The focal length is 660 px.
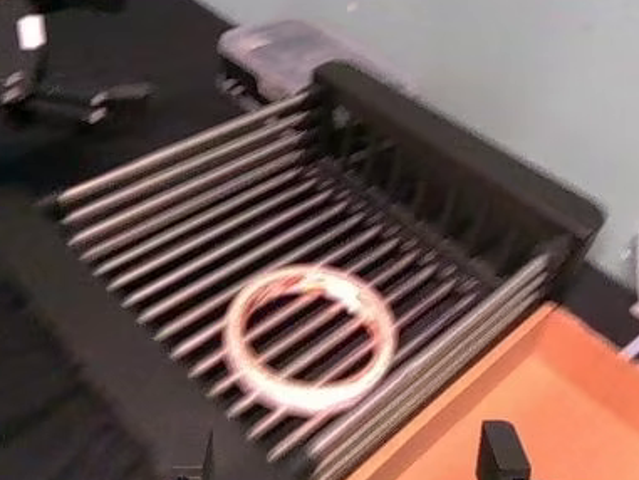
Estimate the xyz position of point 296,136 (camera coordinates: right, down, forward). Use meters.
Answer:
(-0.016, -0.072, 0.463)

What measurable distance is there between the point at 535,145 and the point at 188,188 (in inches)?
9.55

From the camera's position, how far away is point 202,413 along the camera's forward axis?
24.5cm

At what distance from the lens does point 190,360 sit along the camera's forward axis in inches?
14.33

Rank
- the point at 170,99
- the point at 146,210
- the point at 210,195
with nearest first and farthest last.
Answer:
the point at 146,210
the point at 210,195
the point at 170,99

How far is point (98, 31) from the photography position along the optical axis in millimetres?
665

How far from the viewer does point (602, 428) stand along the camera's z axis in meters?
0.355

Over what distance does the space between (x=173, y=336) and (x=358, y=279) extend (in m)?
0.123

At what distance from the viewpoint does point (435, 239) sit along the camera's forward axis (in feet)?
1.420

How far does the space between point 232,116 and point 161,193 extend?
0.175m

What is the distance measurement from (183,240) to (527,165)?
0.220 m

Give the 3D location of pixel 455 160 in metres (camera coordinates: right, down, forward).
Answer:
(0.079, -0.047, 0.386)

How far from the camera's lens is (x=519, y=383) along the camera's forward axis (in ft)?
1.224

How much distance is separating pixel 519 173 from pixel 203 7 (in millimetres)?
474

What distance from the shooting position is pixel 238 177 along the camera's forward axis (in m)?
0.450

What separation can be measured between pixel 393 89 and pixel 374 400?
236 millimetres

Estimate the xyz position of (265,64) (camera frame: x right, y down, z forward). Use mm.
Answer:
(-43, -141, 533)

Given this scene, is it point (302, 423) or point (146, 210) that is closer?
point (302, 423)

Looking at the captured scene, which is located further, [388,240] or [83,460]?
[388,240]

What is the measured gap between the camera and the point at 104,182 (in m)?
0.364

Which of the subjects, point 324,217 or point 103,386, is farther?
point 324,217

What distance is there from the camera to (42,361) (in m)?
0.362

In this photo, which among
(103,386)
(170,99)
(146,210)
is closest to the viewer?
(103,386)
